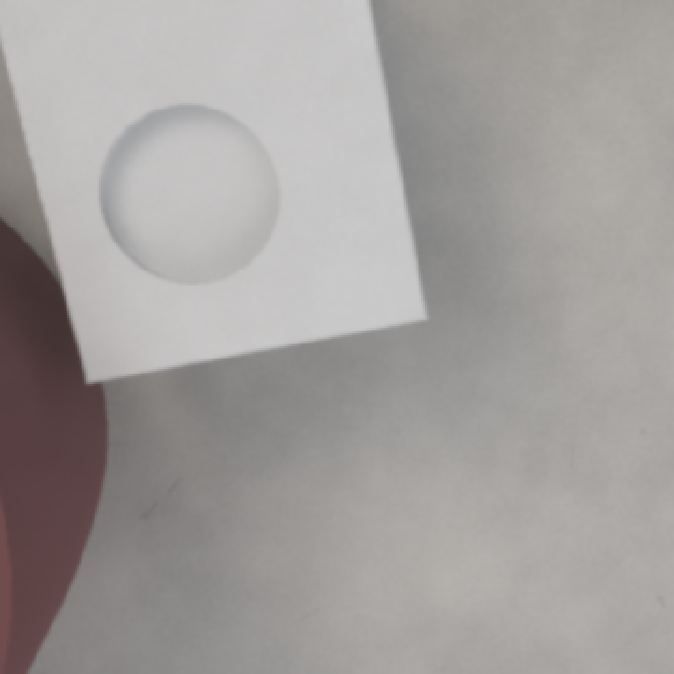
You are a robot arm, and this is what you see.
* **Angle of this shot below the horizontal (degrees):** 80
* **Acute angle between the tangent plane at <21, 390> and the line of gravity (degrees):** 1
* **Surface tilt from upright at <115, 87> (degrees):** 90
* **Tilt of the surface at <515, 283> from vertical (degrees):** 90
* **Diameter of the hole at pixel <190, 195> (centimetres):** 3
